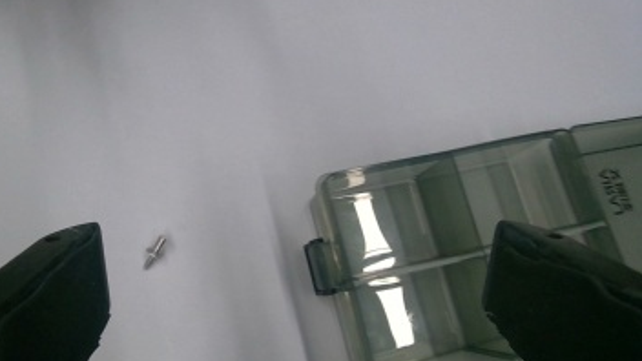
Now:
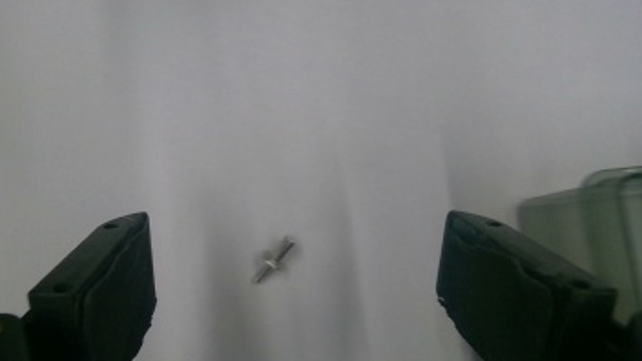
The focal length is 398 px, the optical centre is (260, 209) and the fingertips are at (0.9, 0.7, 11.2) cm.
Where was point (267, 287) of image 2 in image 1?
[152, 272]
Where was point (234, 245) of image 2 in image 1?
[127, 243]
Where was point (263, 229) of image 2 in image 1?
[147, 230]
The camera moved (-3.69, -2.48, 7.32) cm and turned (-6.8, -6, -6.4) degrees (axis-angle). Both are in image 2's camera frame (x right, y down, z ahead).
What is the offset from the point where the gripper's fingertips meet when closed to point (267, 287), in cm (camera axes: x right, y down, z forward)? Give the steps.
Match in image 1: (152, 272)
Lens distortion: small
Corrected for the turn = (152, 272) rotated by (6.8, 6, 6.4) degrees = (193, 214)
Parallax in x = 193 - 267 = -74 px
Pixels from centre = 193 - 260 = -67 px
Depth = (focal length × move right - pixels from centre × move ahead) / parallax = (398 × (-3.69) - (-67) × 7.32) / (-74) = (-1468.62 - (-490.44)) / (-74) = -978.18 / (-74) = 13.2 cm
Right of the camera = (x - centre x) × depth / focal length = (267 - 260) × 13.2 / 398 = 0.2 cm
Down from the camera = (y - centre y) × depth / focal length = (287 - 209) × 13.2 / 398 = 2.6 cm
From the fingertips = (right, down, depth) - fingertips = (0.2, 2.6, 13.2) - (0.9, 0.7, 11.2) = (-0.7, 1.9, 2.0) cm
Between the fingers? no
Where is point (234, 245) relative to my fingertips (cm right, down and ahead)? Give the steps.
Match in image 1: (127, 243)
Lens distortion: small
Corrected for the turn = (127, 243) rotated by (6.8, 6, 6.4) degrees = (172, 183)
Parallax in x = 172 - 234 = -62 px
Pixels from centre = 172 - 260 = -88 px
Depth = (focal length × move right - pixels from centre × move ahead) / parallax = (398 × (-3.69) - (-88) × 7.32) / (-62) = (-1468.62 - (-644.16)) / (-62) = -824.46 / (-62) = 13.3 cm
Right of the camera = (x - centre x) × depth / focal length = (234 - 260) × 13.3 / 398 = -0.9 cm
Down from the camera = (y - centre y) × depth / focal length = (245 - 209) × 13.3 / 398 = 1.2 cm
From the fingertips = (right, down, depth) - fingertips = (-0.9, 1.2, 13.3) - (0.9, 0.7, 11.2) = (-1.8, 0.5, 2.1) cm
Between the fingers? no
